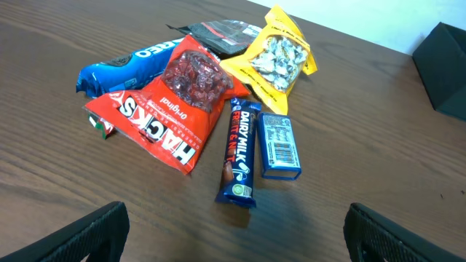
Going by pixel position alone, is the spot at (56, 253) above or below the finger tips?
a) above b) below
b) below
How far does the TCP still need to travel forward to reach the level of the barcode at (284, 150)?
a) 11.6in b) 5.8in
b) 5.8in
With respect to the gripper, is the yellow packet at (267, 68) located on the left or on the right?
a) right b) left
a) right
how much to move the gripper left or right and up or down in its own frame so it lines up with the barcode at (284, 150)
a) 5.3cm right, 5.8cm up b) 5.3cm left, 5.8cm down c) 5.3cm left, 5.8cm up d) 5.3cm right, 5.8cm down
d) 5.3cm right, 5.8cm down
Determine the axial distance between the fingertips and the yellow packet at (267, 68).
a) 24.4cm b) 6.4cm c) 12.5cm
a) 24.4cm
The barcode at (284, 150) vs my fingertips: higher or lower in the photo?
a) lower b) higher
b) higher
